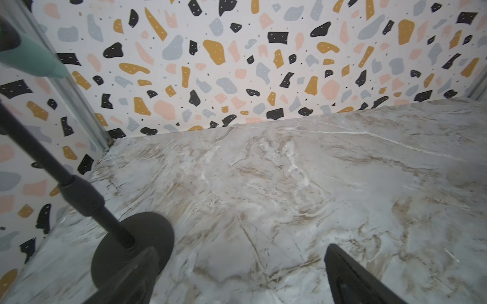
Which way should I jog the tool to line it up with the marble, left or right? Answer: right
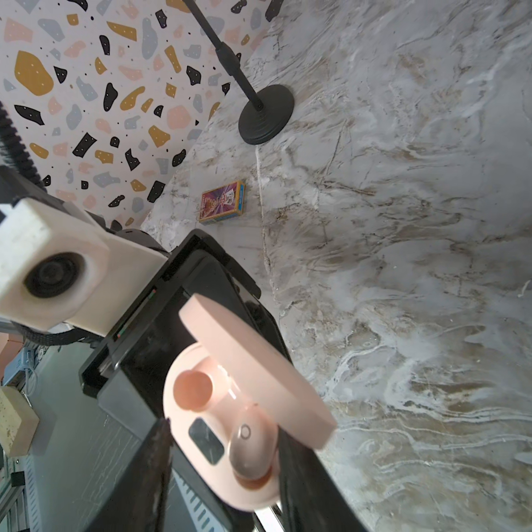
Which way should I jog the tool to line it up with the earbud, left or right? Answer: right
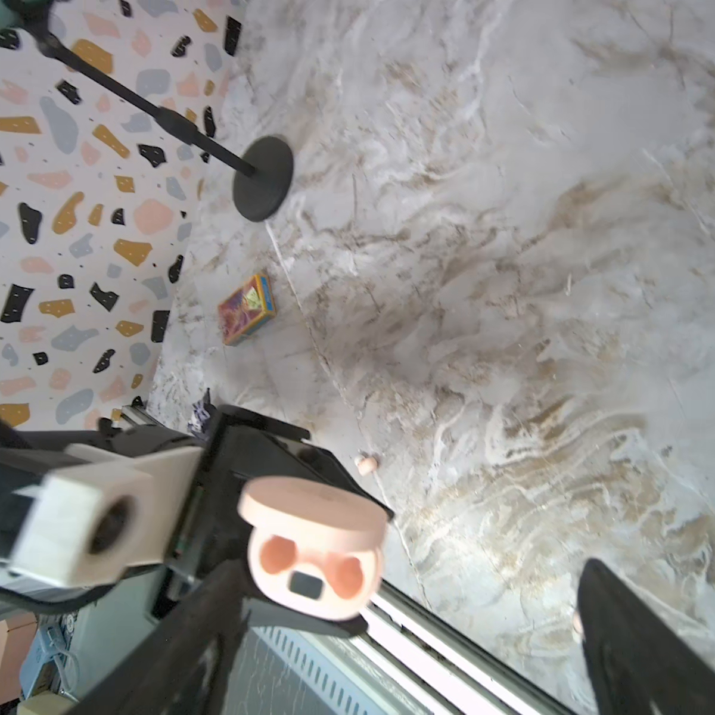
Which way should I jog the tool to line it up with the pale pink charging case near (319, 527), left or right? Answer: left
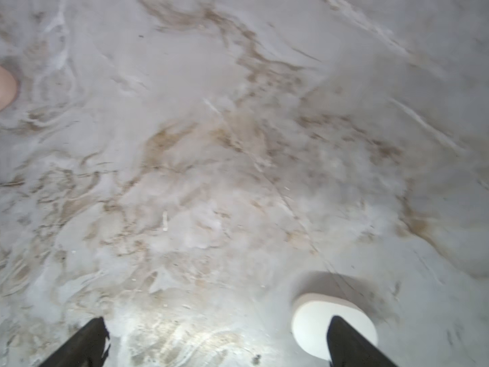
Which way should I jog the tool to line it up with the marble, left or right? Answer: right
